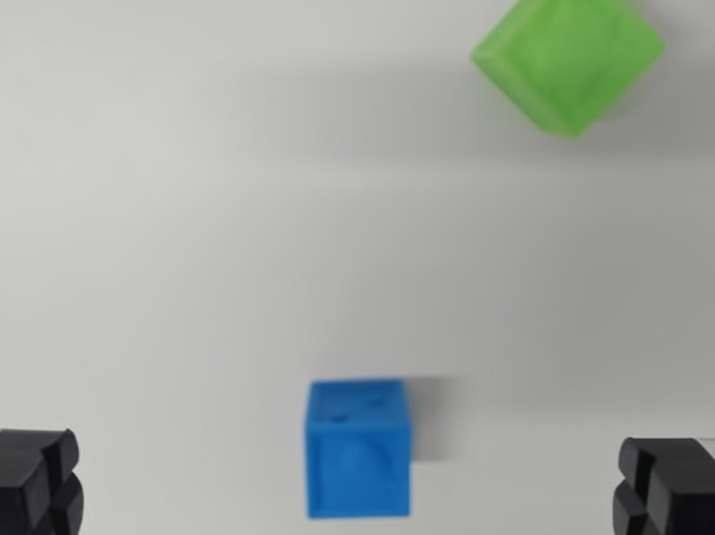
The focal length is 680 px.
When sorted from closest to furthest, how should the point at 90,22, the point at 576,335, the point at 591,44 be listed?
the point at 591,44, the point at 90,22, the point at 576,335

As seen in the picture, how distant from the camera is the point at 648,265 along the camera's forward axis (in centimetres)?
36.9

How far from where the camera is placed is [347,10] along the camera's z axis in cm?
33.5

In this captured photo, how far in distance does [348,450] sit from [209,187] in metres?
0.153

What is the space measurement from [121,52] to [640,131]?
0.265m

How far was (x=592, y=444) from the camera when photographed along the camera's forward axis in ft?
1.304

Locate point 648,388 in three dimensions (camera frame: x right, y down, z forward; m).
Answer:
(0.167, 0.069, 0.388)

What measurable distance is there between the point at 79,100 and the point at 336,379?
0.199m

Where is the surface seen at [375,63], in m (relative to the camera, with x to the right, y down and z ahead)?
(0.009, -0.102, 0.342)

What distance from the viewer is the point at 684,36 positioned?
339mm

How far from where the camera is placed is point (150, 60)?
340mm

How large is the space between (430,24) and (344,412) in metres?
0.201

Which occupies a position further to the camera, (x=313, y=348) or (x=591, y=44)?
(x=313, y=348)

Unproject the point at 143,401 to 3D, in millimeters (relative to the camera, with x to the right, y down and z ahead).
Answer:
(-122, 77, 388)

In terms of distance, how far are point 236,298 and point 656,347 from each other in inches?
9.32

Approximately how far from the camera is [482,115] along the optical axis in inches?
13.73

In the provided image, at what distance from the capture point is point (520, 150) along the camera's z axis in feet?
1.159

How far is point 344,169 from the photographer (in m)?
0.355

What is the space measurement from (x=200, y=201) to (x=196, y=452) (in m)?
0.149

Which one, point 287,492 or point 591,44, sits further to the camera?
point 287,492

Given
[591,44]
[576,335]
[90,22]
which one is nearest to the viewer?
[591,44]

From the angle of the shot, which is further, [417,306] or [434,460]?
[434,460]

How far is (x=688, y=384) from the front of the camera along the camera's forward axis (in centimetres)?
38.8
